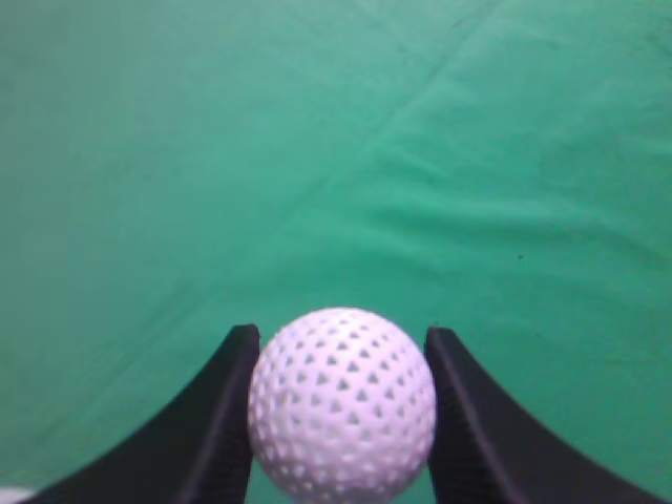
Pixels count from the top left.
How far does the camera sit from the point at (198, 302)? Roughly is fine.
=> Somewhere near 0.27 m.
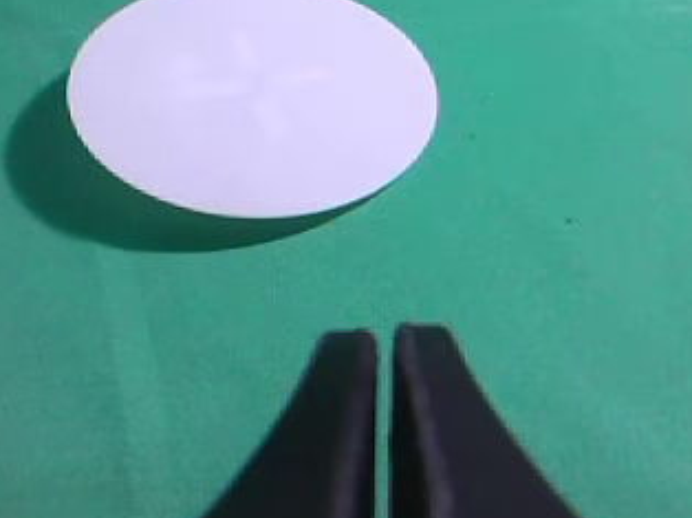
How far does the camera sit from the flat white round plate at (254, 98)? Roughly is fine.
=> Somewhere near 0.34 m.
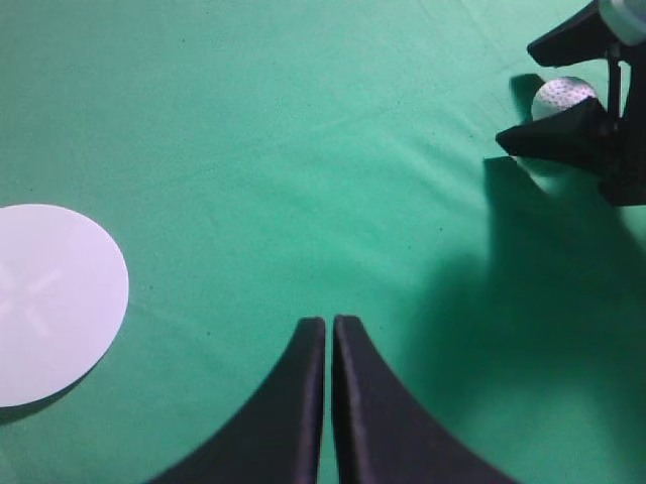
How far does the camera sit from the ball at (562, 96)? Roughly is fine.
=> Somewhere near 0.31 m.
